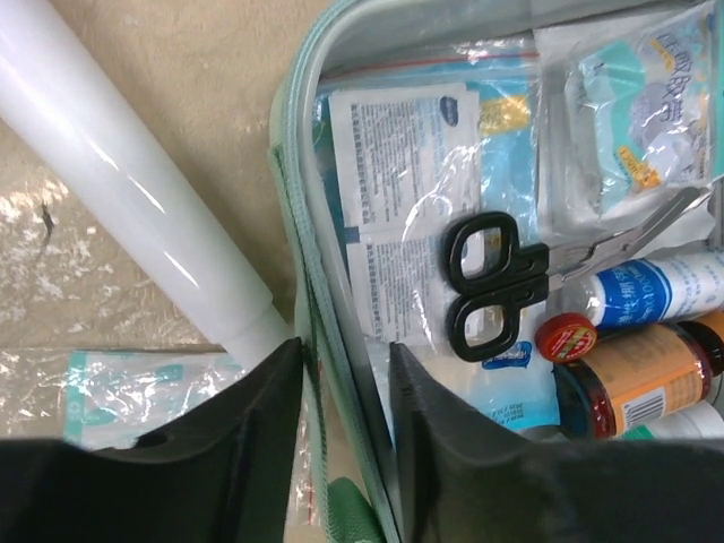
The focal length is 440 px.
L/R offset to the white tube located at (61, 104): left: 8 cm
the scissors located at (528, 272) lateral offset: right: 7 cm
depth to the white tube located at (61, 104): 13 cm
